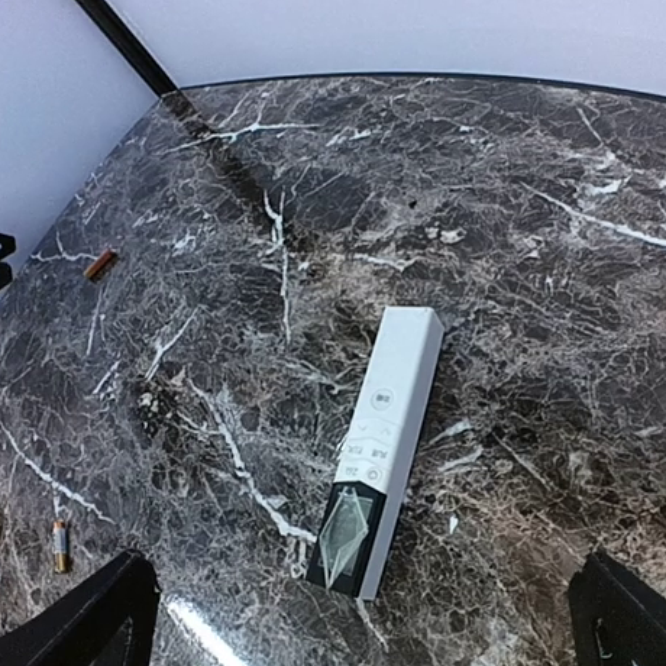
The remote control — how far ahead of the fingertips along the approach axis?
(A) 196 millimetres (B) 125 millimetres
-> (B)
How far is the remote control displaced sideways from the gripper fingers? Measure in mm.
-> 6 millimetres to the right
